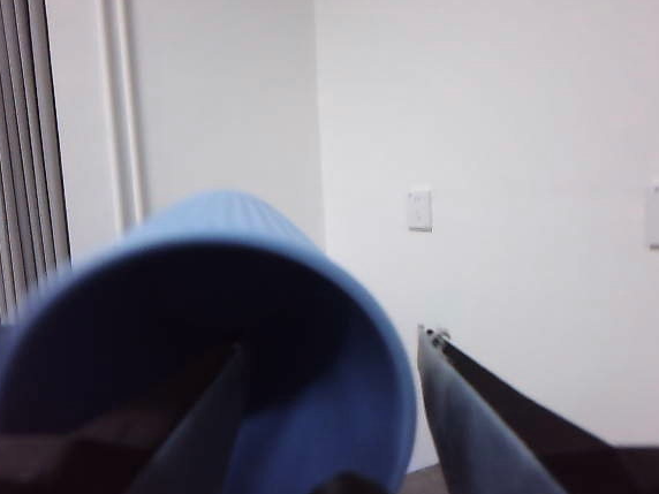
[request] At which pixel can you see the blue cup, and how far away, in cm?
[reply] (254,314), 17.5 cm
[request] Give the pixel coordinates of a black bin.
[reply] I can't see the black bin here.
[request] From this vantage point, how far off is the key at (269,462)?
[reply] I can't spot any key.
